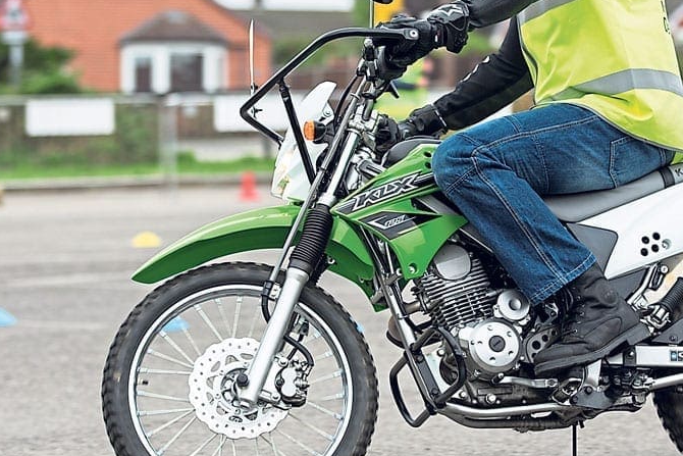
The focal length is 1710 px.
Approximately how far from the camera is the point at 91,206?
2057cm

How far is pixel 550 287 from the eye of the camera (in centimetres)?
484

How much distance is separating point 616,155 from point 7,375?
385 cm

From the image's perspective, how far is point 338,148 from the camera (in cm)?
493

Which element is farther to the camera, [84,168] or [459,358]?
[84,168]

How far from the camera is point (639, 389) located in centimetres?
505

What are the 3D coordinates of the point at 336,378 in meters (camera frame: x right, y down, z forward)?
(-0.01, 0.44, 5.05)

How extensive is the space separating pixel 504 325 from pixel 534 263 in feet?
0.69

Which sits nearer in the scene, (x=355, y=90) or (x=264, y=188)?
(x=355, y=90)

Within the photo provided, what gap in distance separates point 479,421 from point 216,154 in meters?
21.1

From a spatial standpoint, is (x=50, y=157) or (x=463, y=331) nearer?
(x=463, y=331)

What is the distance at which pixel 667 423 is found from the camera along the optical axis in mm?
5239

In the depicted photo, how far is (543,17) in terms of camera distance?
5.02 m

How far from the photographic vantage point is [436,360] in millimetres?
4988

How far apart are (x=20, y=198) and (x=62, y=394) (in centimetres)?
1590

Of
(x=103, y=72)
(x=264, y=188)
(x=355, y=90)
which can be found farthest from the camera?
(x=103, y=72)

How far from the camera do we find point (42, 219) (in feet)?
59.6

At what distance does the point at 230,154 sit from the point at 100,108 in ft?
6.81

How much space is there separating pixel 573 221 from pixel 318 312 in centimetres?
79

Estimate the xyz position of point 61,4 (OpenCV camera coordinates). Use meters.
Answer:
(-8.47, -6.75, 51.31)

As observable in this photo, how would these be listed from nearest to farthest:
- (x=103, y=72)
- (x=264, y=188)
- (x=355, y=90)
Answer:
1. (x=355, y=90)
2. (x=264, y=188)
3. (x=103, y=72)

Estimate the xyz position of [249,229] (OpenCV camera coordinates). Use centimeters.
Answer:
(-27, 0, 499)

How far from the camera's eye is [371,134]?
495cm
